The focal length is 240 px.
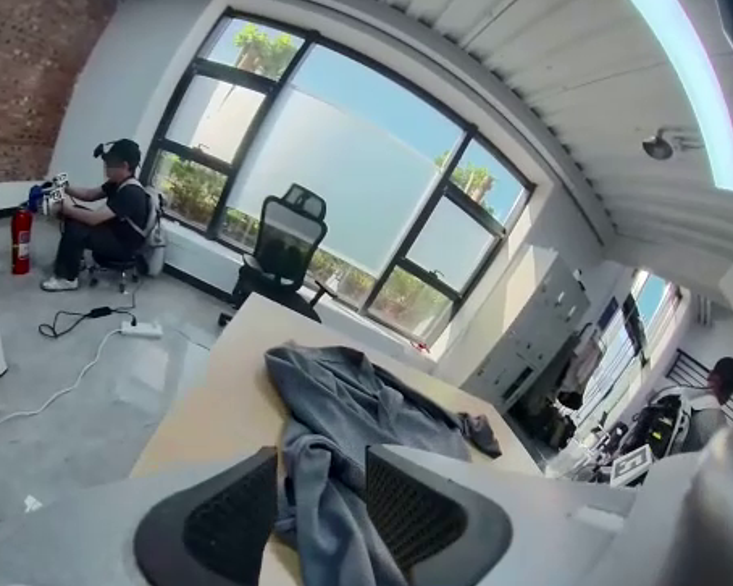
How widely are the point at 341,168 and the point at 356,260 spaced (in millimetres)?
850

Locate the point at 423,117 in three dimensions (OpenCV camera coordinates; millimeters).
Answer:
(577, -1628, 2085)

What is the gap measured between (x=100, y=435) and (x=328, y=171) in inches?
92.99

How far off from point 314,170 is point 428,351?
214.9 centimetres

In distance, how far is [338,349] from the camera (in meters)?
0.531

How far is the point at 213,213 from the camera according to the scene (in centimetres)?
190.0

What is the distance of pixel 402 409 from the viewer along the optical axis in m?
0.453

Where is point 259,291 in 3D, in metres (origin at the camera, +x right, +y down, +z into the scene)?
(-0.656, -0.022, 1.405)

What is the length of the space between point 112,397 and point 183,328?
2.346 feet

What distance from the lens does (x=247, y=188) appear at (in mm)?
1973

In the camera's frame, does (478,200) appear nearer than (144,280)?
No

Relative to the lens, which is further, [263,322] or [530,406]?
[530,406]

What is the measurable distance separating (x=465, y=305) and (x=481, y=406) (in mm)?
1847

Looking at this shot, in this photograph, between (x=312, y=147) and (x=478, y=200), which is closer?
(x=312, y=147)

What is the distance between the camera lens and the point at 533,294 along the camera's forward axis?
6.253ft

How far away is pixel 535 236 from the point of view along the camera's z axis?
7.452 ft

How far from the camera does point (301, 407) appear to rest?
297 mm

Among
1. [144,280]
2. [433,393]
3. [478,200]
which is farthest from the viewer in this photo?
[478,200]

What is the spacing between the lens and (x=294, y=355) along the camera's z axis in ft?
1.226

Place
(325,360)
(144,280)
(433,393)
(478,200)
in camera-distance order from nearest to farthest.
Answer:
1. (325,360)
2. (433,393)
3. (144,280)
4. (478,200)

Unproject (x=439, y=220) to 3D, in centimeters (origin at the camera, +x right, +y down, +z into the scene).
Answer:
(71.8, -70.7, 238.4)

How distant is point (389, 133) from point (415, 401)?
230.4cm

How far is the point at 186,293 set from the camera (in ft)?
5.444
